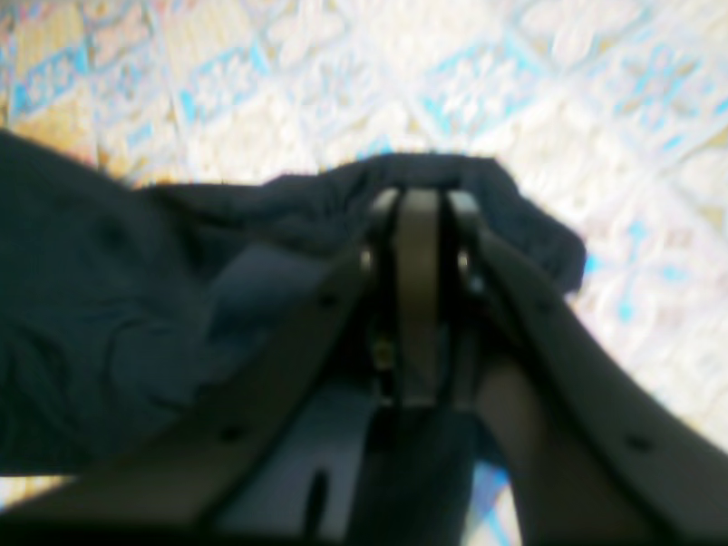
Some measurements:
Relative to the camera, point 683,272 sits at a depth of 23 cm.
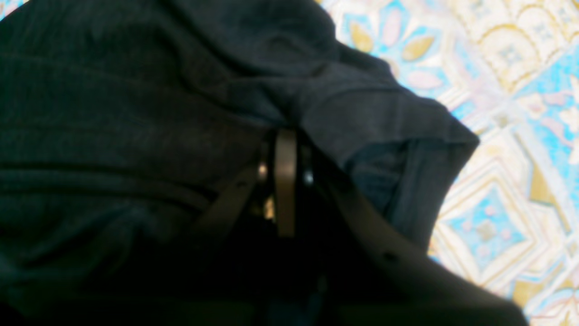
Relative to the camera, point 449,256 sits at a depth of 12 cm.
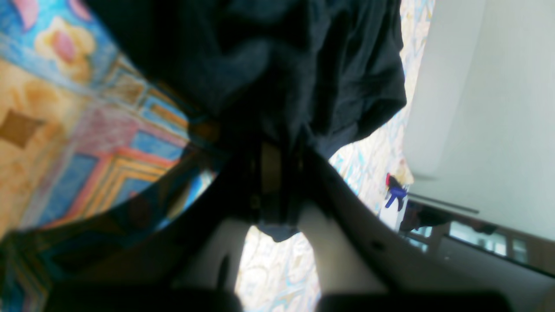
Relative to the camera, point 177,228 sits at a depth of 6 cm.
